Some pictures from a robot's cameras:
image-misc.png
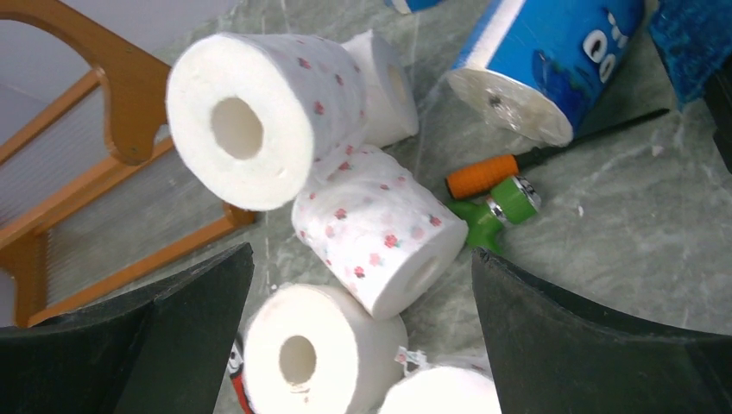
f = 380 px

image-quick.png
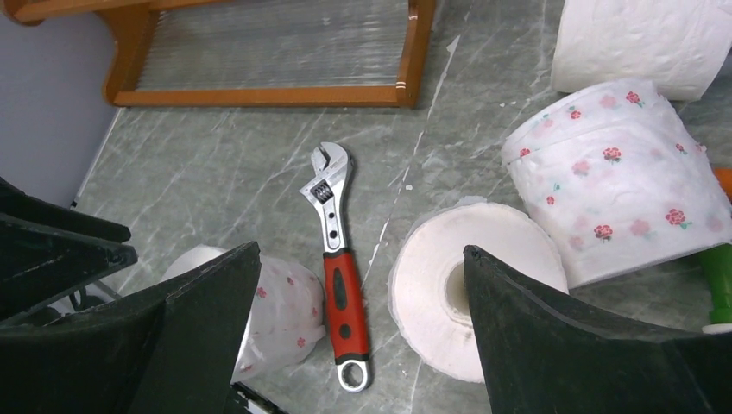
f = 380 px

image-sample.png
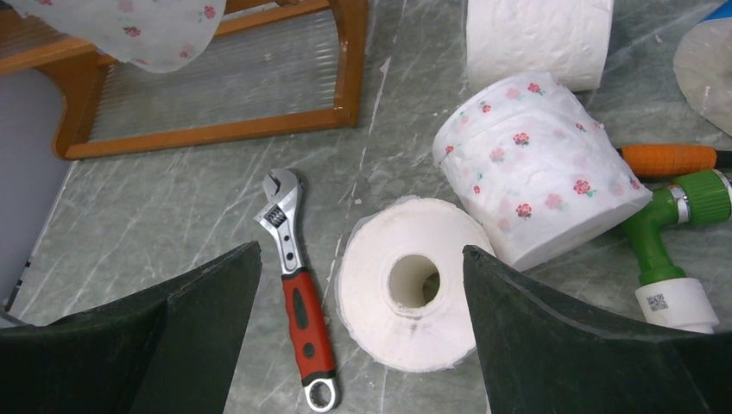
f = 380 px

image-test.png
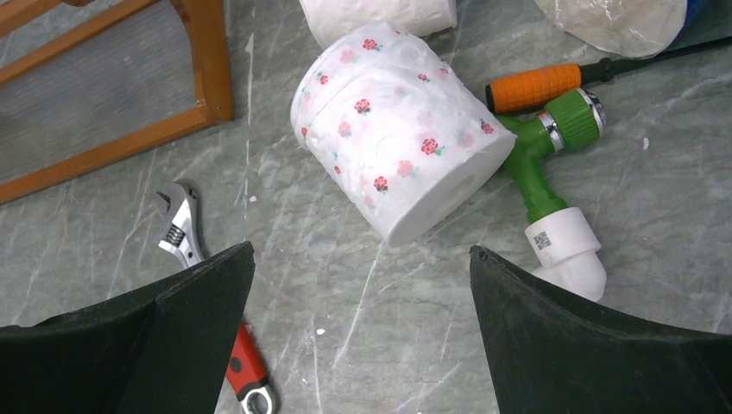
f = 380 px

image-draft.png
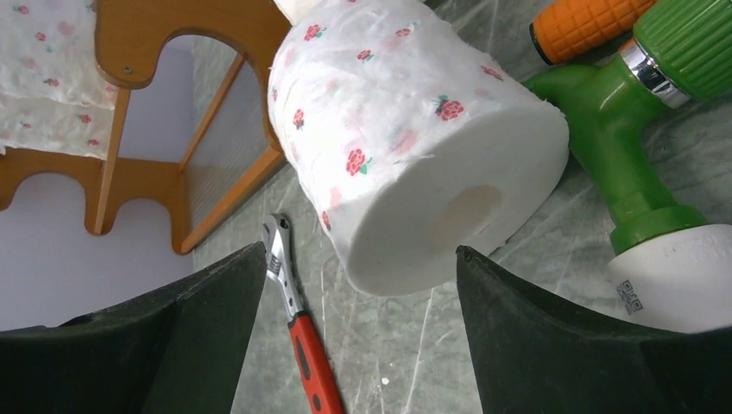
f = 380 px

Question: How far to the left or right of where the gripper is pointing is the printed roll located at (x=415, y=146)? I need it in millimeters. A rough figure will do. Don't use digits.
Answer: Right: nineteen millimetres.

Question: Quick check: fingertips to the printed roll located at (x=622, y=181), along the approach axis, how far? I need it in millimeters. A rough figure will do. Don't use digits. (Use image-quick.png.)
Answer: Seventy-two millimetres.

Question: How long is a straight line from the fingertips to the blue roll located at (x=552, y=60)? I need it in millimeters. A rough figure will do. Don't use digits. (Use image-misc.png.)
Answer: Two hundred millimetres.

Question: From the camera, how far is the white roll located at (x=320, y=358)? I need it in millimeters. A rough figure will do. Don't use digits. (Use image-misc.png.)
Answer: Two hundred eighty-one millimetres.

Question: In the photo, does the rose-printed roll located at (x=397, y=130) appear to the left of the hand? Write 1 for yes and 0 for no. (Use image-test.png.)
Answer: 0

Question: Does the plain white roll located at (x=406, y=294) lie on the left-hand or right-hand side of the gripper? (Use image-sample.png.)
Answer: Right.

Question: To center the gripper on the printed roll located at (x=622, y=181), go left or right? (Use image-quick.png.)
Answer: Right.

